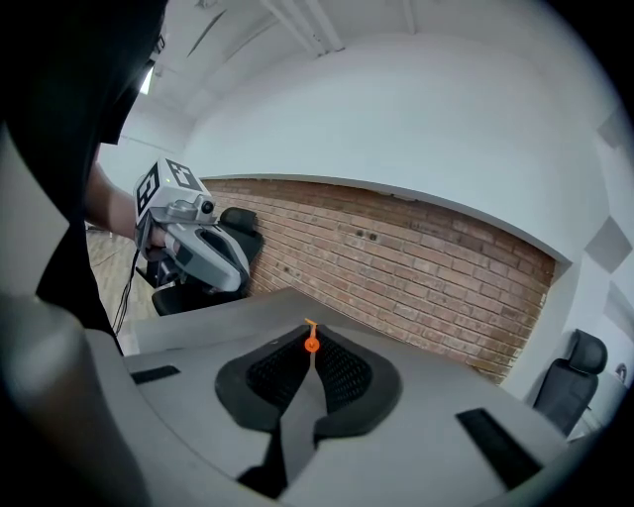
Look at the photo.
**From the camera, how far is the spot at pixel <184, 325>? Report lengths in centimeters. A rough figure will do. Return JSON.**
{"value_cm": 36}

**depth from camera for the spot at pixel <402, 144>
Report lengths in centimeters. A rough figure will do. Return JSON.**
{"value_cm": 53}

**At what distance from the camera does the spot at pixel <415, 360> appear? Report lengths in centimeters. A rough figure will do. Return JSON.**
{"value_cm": 49}

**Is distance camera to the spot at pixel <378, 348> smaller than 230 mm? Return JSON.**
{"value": false}

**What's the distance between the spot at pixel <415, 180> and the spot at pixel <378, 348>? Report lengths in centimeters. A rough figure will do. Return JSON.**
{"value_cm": 72}

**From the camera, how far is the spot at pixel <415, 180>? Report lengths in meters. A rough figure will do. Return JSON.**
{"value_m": 0.52}

